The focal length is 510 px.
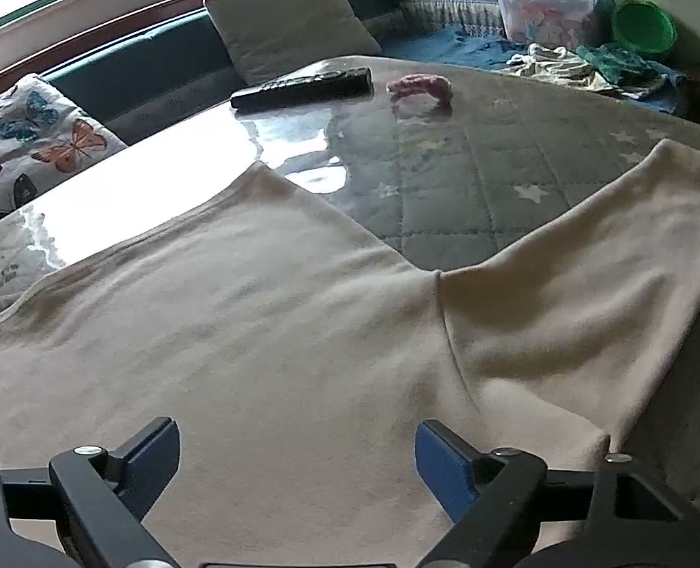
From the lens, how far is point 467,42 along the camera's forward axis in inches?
72.63

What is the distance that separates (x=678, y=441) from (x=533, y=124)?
30.6cm

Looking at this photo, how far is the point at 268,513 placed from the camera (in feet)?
0.536

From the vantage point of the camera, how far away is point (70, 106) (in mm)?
1405

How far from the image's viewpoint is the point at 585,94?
0.438 meters

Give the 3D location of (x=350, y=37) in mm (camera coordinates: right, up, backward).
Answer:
(19, 1021, -1928)

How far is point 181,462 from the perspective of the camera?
0.619 feet

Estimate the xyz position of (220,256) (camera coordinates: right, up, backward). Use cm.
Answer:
(-7.9, 1.7, -30.5)

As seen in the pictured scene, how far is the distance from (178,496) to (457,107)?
40.8 cm

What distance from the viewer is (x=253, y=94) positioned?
1.843 ft

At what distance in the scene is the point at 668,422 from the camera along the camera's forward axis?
0.542 feet

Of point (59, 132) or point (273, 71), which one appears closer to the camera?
point (59, 132)

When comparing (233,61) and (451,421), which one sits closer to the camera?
(451,421)

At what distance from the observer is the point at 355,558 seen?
146 mm

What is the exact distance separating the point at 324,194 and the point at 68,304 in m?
0.193

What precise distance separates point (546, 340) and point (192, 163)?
37.0 cm

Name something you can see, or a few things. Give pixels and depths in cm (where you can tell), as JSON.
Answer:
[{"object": "pink band", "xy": [422, 87]}, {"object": "black remote", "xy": [302, 87], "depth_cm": 54.9}]

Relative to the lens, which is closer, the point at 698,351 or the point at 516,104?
the point at 698,351
